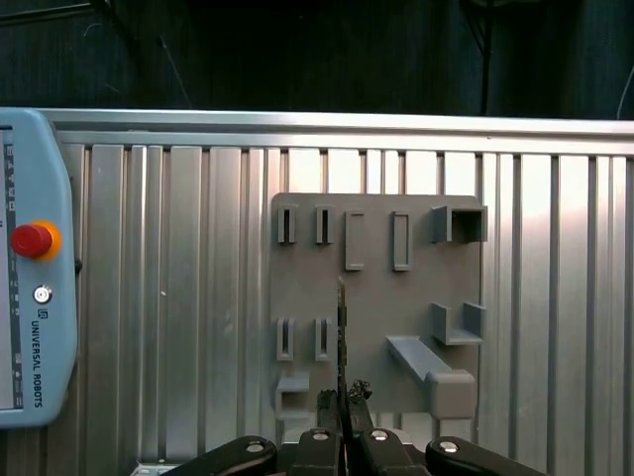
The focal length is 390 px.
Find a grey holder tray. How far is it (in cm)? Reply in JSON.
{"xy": [406, 252], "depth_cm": 38.1}
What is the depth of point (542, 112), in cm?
119.4
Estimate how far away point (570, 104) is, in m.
1.196
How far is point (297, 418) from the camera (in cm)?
35.2
